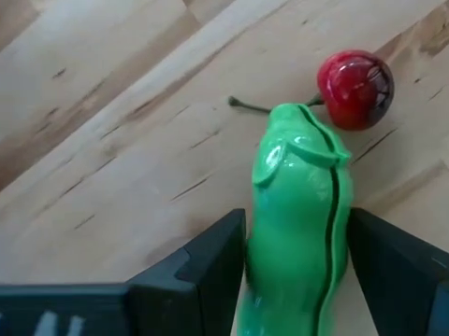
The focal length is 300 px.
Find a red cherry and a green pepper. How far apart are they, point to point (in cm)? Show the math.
Red cherry: at (355, 88), depth ≈ 8.9 cm
Green pepper: at (296, 215), depth ≈ 8.5 cm
Gap in the image plane ≈ 4.1 cm
Depth gap = 8.9 - 8.5 = 0.4 cm
Total distance = √(gap in the image plane² + depth gap²) = √(4.1² + 0.4²) = 4.1 cm
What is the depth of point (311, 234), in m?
0.09
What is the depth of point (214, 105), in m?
0.11
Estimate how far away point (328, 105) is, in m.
0.09
